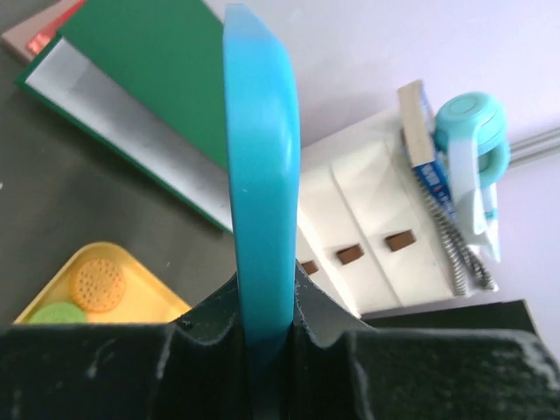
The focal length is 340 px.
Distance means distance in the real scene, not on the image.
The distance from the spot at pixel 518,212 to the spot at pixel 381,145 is 339 millimeters.
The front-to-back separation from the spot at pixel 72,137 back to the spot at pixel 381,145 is 96 millimeters.
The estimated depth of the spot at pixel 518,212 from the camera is 590 millimeters.
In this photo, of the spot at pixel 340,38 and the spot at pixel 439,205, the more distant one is the spot at pixel 340,38.
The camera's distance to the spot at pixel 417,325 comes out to 521 millimeters.
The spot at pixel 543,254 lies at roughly 528 millimeters from the camera.
